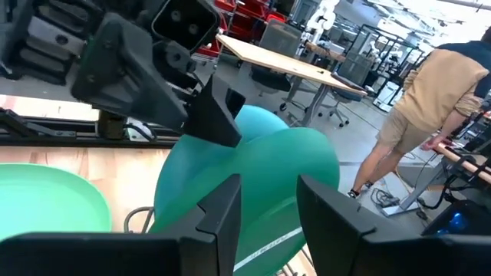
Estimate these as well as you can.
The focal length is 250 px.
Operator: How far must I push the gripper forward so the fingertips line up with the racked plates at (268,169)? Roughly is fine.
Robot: Looks like 6 cm.
